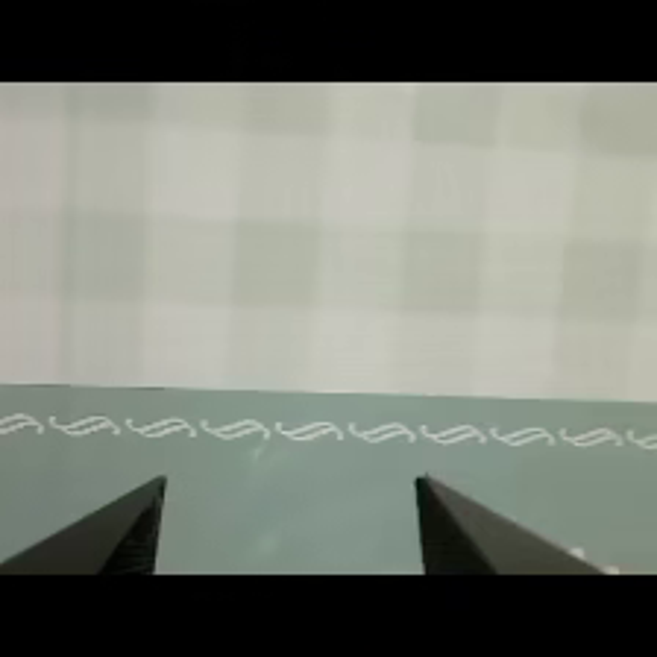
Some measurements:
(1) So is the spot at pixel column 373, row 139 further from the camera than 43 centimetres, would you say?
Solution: No
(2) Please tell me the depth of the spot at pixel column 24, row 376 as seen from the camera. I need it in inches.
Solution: 12.6 inches
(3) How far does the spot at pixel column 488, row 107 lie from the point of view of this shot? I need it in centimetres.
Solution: 32.7 centimetres
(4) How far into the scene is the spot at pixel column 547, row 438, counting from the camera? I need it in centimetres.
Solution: 34.6 centimetres
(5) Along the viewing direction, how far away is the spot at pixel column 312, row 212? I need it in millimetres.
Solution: 325 millimetres
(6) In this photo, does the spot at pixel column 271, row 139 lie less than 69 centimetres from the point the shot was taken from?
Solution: Yes
